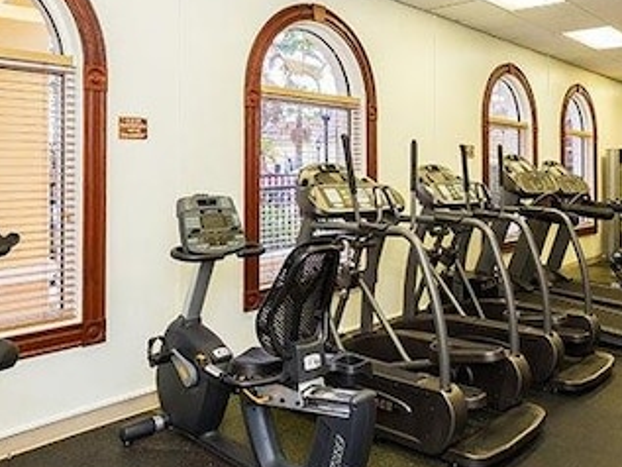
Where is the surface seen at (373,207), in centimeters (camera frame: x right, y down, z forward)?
(40, -17, 384)

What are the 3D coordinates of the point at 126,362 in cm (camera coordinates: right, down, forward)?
(-108, 75, 385)

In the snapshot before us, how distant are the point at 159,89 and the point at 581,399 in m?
3.29

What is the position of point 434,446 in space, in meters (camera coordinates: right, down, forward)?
(0.62, 1.04, 3.10)

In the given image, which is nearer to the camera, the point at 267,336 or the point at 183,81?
the point at 267,336

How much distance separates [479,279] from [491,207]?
82 cm

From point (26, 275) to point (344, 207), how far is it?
1763 mm

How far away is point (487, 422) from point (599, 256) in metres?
6.61

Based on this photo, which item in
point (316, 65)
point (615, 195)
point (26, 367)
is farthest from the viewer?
point (615, 195)

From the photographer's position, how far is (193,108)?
4.03 metres

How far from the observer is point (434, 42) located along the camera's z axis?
5986mm

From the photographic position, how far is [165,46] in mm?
3865

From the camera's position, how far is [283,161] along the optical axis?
4.87 m

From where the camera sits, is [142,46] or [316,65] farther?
[316,65]

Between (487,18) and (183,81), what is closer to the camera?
(183,81)

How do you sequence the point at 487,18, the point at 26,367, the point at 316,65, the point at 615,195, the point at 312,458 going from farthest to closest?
the point at 615,195, the point at 487,18, the point at 316,65, the point at 26,367, the point at 312,458

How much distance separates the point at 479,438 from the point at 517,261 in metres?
2.93

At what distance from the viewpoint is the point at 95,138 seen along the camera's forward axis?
356 cm

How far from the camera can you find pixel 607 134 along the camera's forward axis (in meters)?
9.42

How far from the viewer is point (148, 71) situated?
3799mm

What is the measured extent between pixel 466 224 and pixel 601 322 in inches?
72.5

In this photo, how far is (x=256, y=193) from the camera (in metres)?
4.42

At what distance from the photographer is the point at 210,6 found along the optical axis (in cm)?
409
